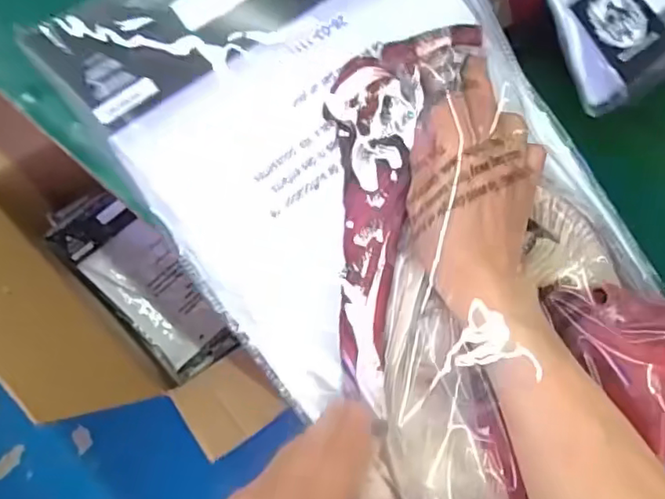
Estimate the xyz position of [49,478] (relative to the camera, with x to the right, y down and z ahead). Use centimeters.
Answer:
(-53.3, 45.3, 125.6)

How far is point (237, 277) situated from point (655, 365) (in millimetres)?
293

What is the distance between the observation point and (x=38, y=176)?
1.29 m

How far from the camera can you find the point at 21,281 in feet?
3.30

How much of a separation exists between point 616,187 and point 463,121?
0.27 metres

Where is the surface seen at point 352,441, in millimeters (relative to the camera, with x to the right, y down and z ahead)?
(14, 110, 336)

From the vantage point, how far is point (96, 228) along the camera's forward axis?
4.158 ft

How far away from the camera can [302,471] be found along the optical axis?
31.8 centimetres

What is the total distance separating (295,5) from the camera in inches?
17.83

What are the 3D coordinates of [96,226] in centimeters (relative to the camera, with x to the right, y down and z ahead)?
(-43.4, -3.6, 126.9)

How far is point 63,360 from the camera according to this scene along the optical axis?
3.264 feet

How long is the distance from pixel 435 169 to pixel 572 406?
162 mm

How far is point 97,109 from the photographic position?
1.467ft

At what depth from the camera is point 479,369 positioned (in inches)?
14.02

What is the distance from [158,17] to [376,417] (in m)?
0.30

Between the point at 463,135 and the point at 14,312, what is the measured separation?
83.4 centimetres

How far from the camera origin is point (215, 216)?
457mm
